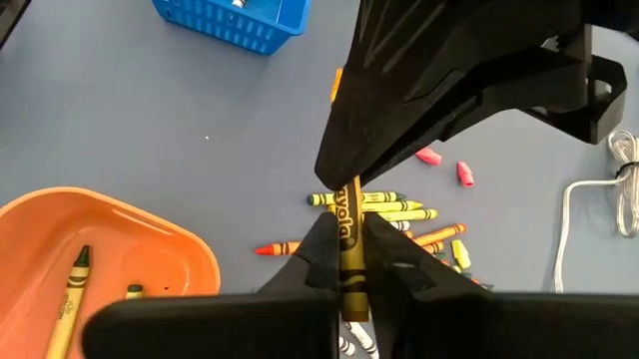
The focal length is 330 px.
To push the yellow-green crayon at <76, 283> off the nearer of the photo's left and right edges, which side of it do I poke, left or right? right
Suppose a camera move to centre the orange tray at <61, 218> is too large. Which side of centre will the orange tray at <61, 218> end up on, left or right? right
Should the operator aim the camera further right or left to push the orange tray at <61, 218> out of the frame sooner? right
